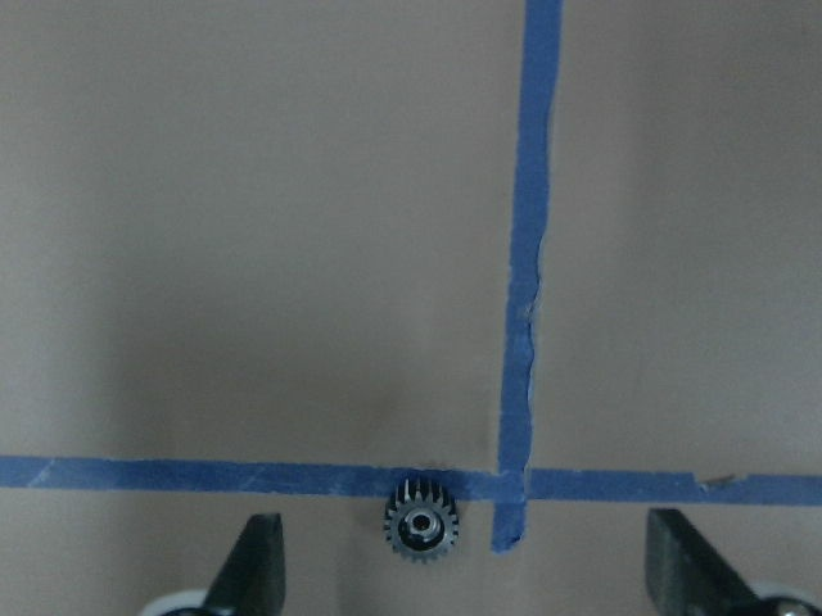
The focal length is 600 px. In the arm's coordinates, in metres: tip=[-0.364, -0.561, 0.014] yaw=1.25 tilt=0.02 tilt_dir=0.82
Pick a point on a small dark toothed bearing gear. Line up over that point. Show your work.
Small dark toothed bearing gear: pixel (420, 525)
Where the gripper would land: (455, 498)
Gap right in the image: about -0.011 m
Gap up in the image: about -0.008 m
Image right, in the arm's axes = (cos(yaw), sin(yaw)) = (cos(1.25), sin(1.25)) = (0.315, 0.949)
Image up, in the arm's axes = (-sin(yaw), cos(yaw)) = (-0.949, 0.315)
Move = gap right * image right + gap up * image up = -0.011 * (0.315, 0.949) + (-0.008) * (-0.949, 0.315) = (0.004, -0.013) m
Goal = tip + move = (-0.364, -0.561) + (0.004, -0.013) = (-0.360, -0.574) m
Length of the move = sqrt(0.004^2 + (-0.013)^2) = 0.014 m
Lined up to begin with (within 0.02 m)? 0.014 < 0.02, so yes
